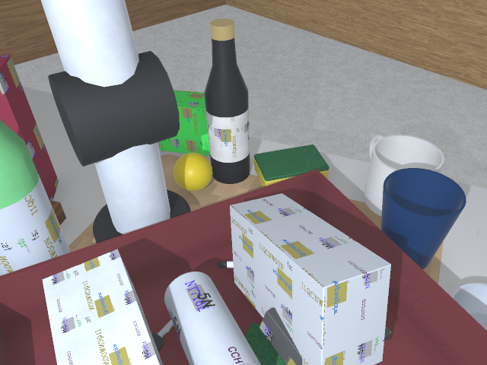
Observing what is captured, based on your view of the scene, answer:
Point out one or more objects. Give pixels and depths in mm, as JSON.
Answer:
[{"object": "ball", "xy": [192, 172], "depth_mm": 596}, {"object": "sponge", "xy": [288, 163], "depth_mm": 633}]

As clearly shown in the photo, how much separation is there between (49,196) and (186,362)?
33.2 centimetres

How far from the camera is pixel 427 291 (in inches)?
16.18

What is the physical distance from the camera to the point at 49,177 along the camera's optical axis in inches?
24.57

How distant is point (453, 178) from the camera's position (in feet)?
6.253

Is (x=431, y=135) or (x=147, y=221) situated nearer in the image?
(x=147, y=221)

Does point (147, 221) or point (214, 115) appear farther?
point (214, 115)

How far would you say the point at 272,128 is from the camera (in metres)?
2.272

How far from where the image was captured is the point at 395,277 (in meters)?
0.452

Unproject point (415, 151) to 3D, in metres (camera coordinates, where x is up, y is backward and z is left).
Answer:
(0.043, -0.595, -0.239)

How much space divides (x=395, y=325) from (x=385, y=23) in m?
2.808

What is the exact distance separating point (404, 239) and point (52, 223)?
0.378m

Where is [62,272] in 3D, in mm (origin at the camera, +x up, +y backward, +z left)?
(-81, -384, 163)

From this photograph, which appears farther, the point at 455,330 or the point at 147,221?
the point at 147,221

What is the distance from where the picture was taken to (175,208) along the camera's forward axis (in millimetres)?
553

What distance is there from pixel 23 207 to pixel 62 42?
0.157m

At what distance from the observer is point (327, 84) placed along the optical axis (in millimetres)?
2663

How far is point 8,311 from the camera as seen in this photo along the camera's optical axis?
44.7cm
